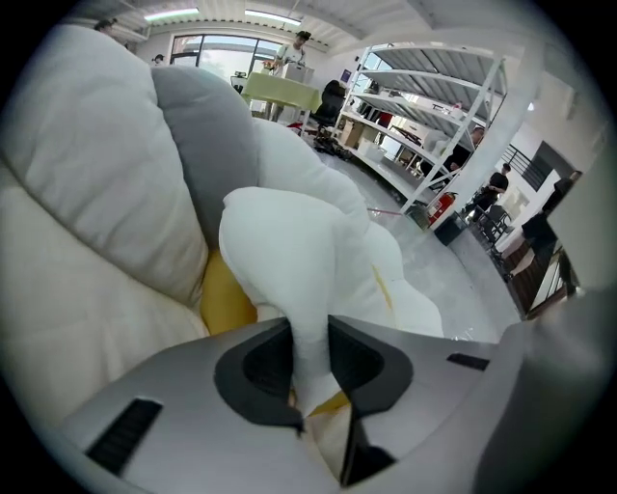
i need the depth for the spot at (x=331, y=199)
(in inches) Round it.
~14 inches

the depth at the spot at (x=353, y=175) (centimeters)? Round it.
~156 centimeters

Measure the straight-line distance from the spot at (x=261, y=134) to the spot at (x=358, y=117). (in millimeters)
~2266 millimeters

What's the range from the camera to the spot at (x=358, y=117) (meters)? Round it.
~1.63 meters

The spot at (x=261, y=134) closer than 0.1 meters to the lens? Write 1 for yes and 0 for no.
0

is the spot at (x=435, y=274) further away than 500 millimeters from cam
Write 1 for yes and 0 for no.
1

